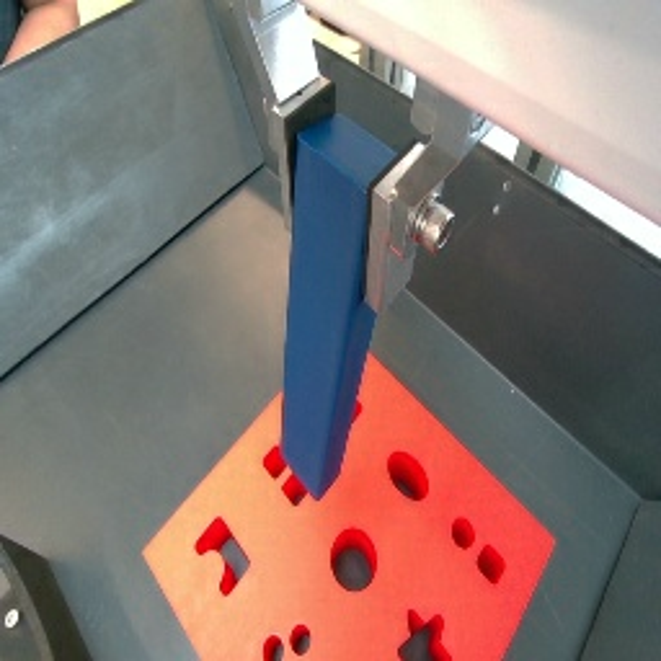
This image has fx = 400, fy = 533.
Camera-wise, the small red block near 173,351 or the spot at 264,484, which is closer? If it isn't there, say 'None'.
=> None
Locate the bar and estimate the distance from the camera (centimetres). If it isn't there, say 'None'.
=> 324,336, 15.4cm
